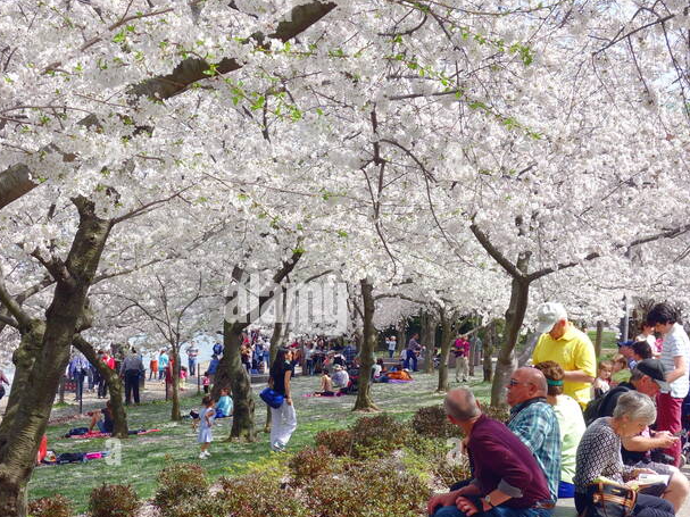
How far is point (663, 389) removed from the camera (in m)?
8.61

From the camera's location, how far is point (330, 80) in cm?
739

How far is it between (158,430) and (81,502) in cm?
1063

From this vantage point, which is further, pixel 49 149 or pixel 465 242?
pixel 465 242

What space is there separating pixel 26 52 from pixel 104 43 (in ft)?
10.7

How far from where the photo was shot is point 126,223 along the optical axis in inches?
556

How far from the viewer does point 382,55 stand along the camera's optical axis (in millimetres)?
6533

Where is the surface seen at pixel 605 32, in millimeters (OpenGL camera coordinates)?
(2186, 1887, -8111)

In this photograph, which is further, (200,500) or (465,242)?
(465,242)

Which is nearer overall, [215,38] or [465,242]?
[215,38]

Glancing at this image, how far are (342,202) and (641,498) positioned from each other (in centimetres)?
581

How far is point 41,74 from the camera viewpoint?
580 centimetres

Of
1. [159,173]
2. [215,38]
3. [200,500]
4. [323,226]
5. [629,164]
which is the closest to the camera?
[215,38]

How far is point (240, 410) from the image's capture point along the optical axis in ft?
63.1

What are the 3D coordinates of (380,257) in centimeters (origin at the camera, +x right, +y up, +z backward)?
(63, 0, -1695)

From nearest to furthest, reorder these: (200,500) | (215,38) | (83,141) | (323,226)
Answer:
(83,141) → (215,38) → (200,500) → (323,226)

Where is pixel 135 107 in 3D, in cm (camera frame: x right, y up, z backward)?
(-137, 97, -597)

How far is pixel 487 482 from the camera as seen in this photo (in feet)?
17.4

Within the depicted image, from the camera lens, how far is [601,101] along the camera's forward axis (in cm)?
1455

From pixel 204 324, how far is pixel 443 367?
9055 millimetres

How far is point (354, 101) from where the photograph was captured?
7.08 meters

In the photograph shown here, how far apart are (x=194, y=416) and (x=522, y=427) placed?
66.5ft

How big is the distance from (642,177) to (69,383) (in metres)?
27.4
